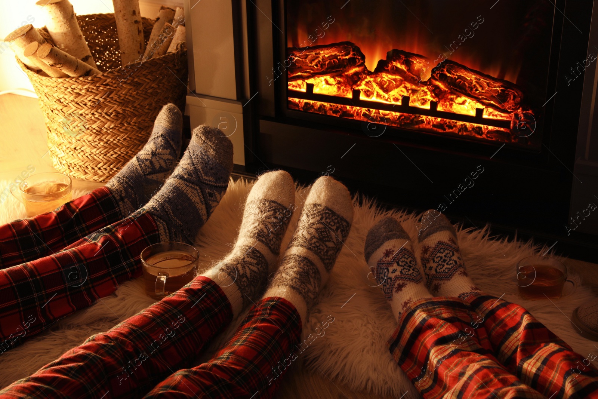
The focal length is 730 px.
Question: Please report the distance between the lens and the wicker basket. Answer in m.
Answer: 1.6 m.

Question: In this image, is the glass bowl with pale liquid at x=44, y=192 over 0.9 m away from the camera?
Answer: Yes.

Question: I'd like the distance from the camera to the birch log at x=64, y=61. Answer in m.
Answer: 1.6 m.

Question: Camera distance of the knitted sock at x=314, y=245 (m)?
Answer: 1.3 m.

